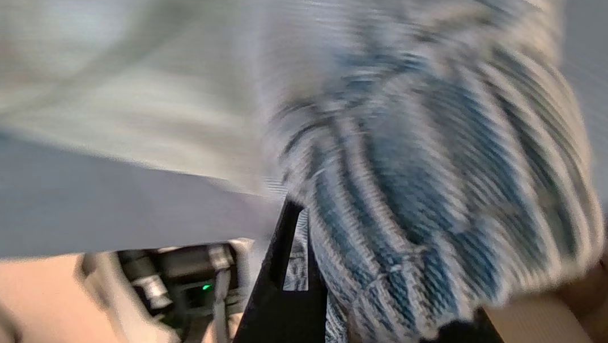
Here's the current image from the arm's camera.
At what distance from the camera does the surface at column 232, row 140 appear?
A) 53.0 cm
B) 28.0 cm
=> B
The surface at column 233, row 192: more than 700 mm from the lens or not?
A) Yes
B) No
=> B
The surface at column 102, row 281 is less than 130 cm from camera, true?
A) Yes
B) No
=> A
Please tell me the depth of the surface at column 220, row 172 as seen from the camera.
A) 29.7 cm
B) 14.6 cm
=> A
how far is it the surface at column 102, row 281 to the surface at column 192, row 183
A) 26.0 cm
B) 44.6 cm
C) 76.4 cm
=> C
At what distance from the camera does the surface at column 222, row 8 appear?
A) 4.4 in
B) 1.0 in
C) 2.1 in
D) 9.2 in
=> D
